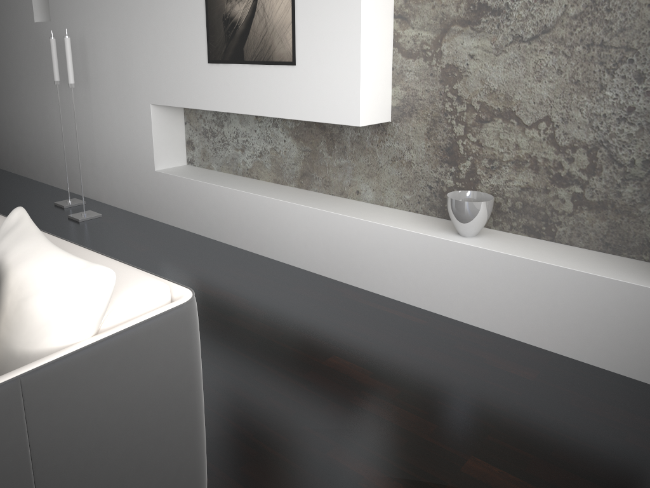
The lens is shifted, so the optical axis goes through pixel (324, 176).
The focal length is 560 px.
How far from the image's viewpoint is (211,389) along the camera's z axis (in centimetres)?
211

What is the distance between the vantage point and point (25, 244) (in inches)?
52.1

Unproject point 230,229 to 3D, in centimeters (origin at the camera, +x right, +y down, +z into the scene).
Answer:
(-62, 34, 365)

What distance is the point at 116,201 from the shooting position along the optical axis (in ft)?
14.9

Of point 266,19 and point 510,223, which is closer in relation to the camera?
point 510,223

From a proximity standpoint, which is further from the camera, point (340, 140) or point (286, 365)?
point (340, 140)

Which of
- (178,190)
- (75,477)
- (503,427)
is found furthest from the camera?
(178,190)

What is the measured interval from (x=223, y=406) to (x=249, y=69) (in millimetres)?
1926

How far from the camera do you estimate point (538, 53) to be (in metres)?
2.47

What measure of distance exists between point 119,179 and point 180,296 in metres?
3.33

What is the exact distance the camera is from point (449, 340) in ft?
8.10

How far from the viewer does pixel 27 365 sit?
1.08 m

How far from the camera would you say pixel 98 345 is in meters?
1.17

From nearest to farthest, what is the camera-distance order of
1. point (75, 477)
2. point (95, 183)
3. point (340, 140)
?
point (75, 477) → point (340, 140) → point (95, 183)

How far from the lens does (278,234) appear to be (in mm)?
3352

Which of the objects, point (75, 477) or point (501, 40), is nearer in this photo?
point (75, 477)

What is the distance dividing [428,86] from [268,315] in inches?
54.9

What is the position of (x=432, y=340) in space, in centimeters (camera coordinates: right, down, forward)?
(48, 72, 247)

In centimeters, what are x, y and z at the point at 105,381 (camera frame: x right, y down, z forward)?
(-47, 43, 119)

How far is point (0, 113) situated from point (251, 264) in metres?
3.95

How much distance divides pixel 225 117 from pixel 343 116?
1307 millimetres

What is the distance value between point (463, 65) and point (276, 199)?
4.33ft

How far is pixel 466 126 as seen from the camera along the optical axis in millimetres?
2754
